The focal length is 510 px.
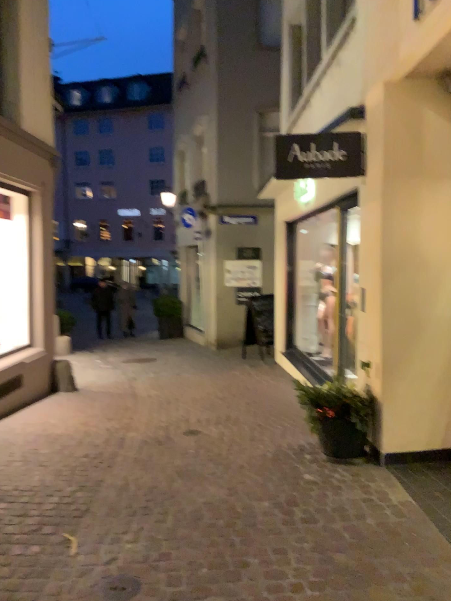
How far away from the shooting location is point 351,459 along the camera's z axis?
13.1 ft

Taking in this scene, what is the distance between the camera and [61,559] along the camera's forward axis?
2620 mm

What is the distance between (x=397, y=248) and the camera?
3838 mm

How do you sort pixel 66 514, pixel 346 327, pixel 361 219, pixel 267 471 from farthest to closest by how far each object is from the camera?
pixel 346 327 > pixel 361 219 > pixel 267 471 > pixel 66 514

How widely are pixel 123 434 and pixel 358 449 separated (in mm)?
2143

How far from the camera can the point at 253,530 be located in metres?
2.87

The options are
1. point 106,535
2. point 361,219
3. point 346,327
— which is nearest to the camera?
point 106,535

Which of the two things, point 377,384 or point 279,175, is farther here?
point 279,175

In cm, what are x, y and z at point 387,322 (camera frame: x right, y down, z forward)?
(123, 17, 387)

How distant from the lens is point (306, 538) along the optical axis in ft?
9.09

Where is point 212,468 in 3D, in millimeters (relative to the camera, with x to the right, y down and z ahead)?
(-99, 1281, 3905)

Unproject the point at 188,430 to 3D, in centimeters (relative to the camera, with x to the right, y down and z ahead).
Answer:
(-36, 125, 493)

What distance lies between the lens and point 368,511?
307 cm

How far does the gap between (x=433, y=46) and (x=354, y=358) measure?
2.56 m

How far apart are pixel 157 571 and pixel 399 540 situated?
128 cm

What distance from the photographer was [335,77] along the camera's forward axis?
15.4ft

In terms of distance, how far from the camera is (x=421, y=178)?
381cm

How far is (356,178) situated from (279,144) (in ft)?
2.45

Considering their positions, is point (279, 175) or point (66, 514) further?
point (279, 175)

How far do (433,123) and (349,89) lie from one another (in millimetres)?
933

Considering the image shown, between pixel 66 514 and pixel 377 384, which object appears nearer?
pixel 66 514

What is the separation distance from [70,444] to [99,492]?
1137mm

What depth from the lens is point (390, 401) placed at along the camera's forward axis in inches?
154
